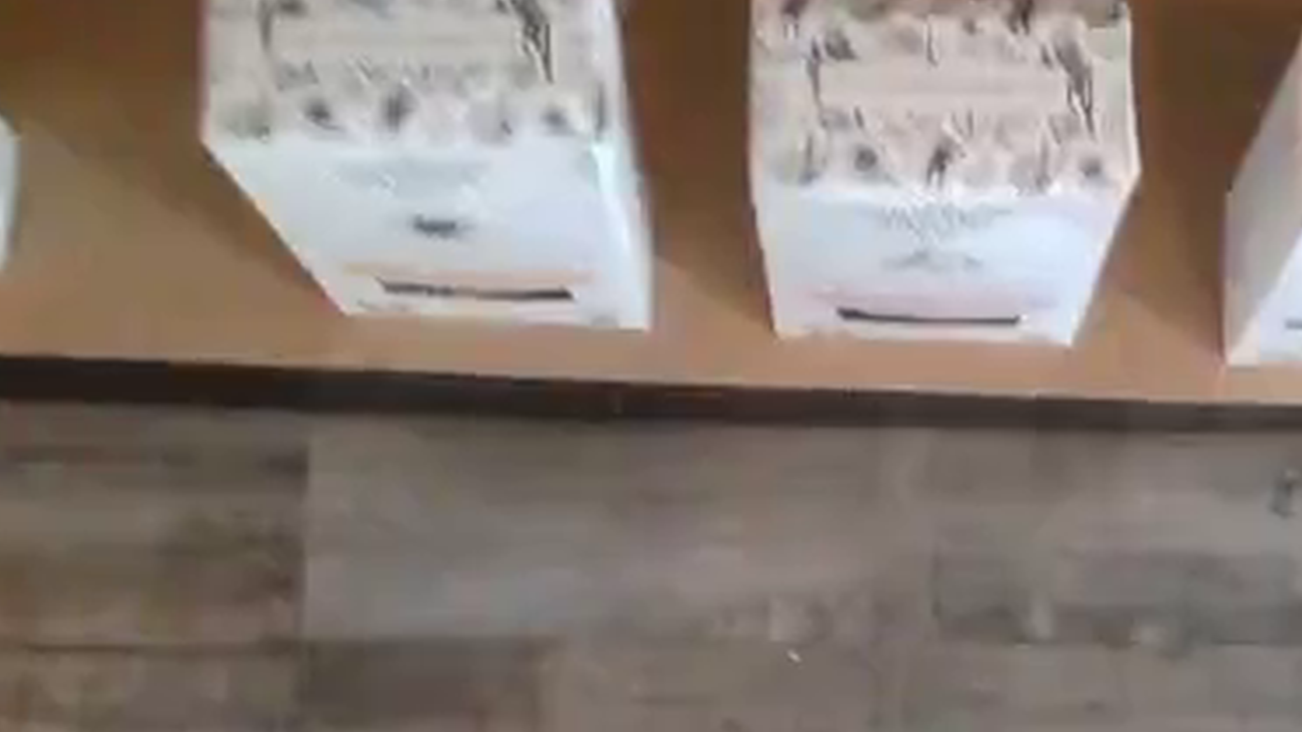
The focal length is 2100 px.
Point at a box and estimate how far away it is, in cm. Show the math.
Location: (414, 113)
Opposite edges: (205, 133), (632, 146)
Apparent size = √((632 - 205)² + (146 - 133)²) = 427 px
Actual size ≈ 13.2 cm
Depth = focal length · actual size / apparent size = 2100 · 13.2 / 427 = 64.9 cm
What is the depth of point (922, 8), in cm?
66.1
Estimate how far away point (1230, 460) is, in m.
0.909
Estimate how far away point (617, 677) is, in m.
0.885
